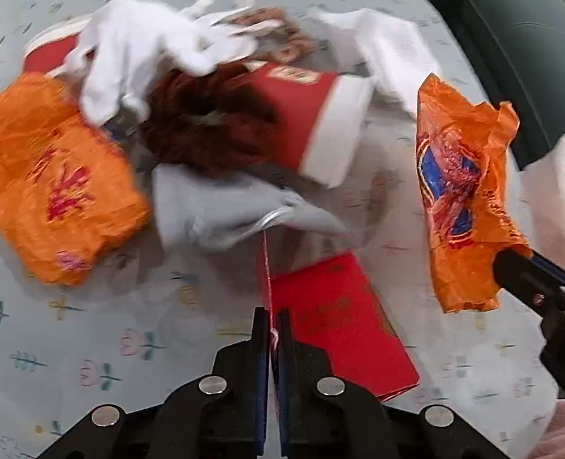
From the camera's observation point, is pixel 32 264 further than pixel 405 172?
No

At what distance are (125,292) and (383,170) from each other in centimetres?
18.7

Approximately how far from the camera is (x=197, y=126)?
0.180 metres

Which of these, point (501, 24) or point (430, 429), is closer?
point (430, 429)

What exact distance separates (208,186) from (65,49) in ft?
0.498

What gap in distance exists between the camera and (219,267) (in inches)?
7.56

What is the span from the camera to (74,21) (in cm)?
20.0

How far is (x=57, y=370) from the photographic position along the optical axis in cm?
15.1

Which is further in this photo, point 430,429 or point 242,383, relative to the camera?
point 242,383

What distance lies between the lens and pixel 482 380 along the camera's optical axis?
0.652 ft

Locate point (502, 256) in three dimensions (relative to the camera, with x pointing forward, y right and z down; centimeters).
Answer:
(14.3, 10.6, 1.3)

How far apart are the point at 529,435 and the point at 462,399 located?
0.093 metres

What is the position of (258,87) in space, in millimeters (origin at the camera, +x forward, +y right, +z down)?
(176, -13, -76)

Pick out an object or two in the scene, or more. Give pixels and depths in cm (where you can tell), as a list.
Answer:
- grey cloth (227, 210): 16.2 cm
- thin red string (267, 266)

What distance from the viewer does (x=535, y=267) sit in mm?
126

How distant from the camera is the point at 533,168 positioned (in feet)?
1.002

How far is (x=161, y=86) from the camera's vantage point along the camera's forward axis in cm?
18.4

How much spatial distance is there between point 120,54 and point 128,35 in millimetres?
15
